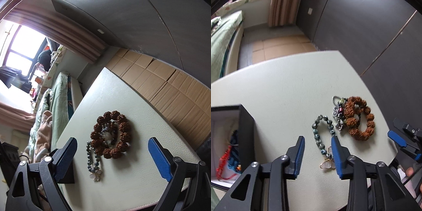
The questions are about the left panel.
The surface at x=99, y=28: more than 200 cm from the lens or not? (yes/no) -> No.
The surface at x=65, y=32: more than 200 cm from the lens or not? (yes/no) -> No.
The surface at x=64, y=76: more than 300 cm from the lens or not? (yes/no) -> No.
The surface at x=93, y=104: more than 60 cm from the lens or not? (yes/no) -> No.
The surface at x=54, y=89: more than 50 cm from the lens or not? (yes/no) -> Yes.
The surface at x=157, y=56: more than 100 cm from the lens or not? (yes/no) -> No.
